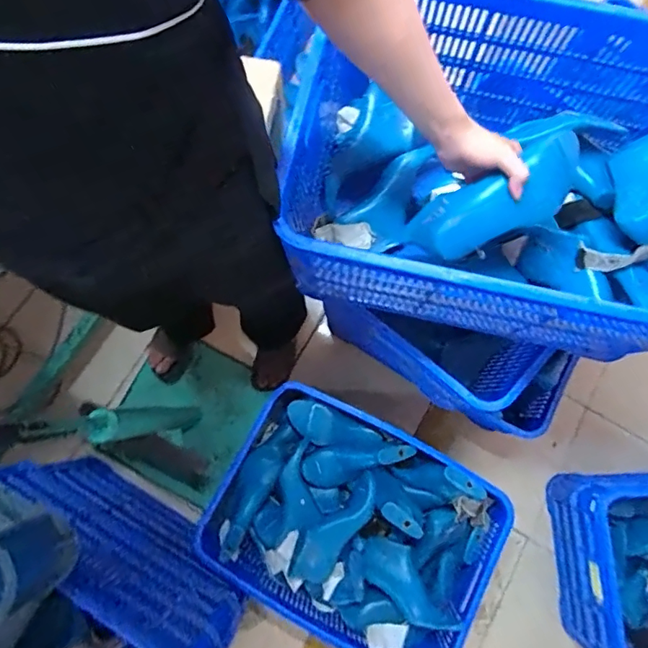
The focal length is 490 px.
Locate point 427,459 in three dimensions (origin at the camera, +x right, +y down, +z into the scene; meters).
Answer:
(0.253, 0.320, 1.181)

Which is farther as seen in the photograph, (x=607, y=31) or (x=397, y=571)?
(x=397, y=571)

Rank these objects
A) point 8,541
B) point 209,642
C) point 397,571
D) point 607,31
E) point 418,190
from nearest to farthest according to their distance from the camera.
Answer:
point 607,31 → point 8,541 → point 418,190 → point 209,642 → point 397,571

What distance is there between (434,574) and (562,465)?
1.930 feet

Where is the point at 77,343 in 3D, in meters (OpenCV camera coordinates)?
(-0.698, 0.050, 1.445)

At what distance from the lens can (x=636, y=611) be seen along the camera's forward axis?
1.117 meters

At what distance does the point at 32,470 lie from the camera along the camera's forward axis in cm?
115.1

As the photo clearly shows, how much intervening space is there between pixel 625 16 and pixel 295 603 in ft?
4.087

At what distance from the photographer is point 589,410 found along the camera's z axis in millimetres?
1454

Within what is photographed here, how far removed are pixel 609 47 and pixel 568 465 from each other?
1.181 meters

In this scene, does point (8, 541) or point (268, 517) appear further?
point (268, 517)

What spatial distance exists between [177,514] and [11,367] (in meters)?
0.686

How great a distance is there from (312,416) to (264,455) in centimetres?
14.1

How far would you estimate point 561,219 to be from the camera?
796 mm

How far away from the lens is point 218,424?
1462 millimetres

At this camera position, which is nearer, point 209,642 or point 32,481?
point 209,642

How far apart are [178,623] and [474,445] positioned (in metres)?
0.878

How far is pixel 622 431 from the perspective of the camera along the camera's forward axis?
4.678ft

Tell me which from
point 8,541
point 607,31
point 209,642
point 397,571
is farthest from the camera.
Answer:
point 397,571

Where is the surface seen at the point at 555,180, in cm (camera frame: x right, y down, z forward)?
(30.8, -19.0, 61.1)

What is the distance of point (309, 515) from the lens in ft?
3.565

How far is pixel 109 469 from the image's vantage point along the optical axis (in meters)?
1.392

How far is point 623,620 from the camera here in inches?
42.75
